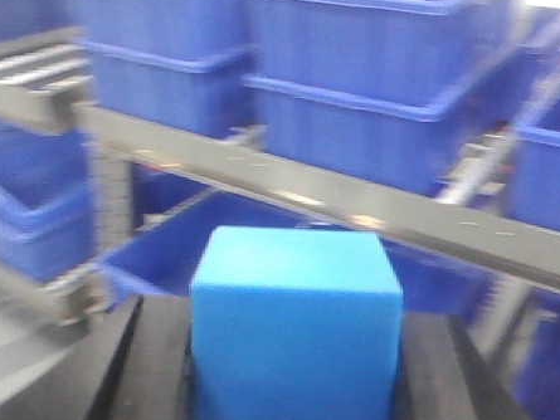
Query: Is distance camera to the point at [234, 58] smaller than 200 centimetres?
Result: Yes
Query: At what distance from the camera does the point at [451, 376] appear in centimeters? Round it. Say it as you would aloud.
Result: Nine centimetres
Query: how far away is the point at [61, 152] from the blue block at pixel [295, 321]
Report lengths in centimeters. Round it. Say it as you would aloud.
Result: Two hundred thirteen centimetres
Query: The point at [234, 58] from the point at [88, 82], distance in centimeters? Round it. Say it as you would aloud.
Result: Forty-six centimetres
Query: Which is farther away in this picture, the blue block at pixel [295, 321] or the point at [164, 57]?
Result: The point at [164, 57]
Query: what's the gap in depth from the point at [369, 392] to the point at [347, 44]
Report lengths in centimeters. Round it. Say it as you would aloud.
Result: Eighty-eight centimetres
Query: is the point at [88, 82] nearer to camera compared to the point at [61, 152]
Result: Yes
